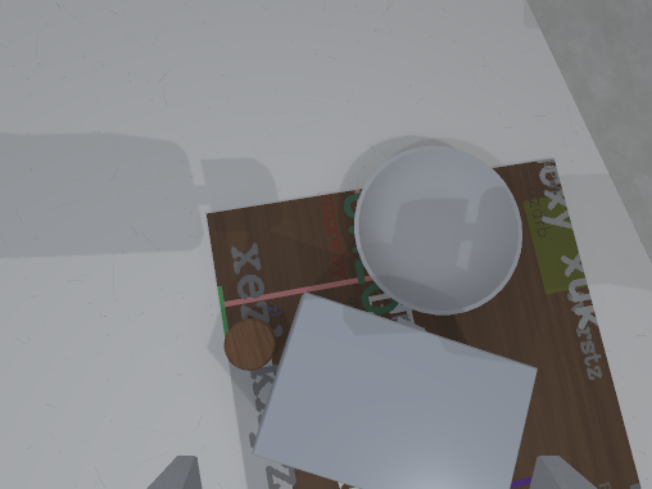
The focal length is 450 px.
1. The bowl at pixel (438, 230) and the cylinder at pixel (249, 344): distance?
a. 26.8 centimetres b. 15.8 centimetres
b. 15.8 centimetres
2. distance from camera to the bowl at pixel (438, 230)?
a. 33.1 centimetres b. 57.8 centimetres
a. 33.1 centimetres
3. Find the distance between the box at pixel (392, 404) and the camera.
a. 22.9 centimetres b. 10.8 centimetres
a. 22.9 centimetres
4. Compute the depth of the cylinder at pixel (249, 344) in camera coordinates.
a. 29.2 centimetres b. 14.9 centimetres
a. 29.2 centimetres
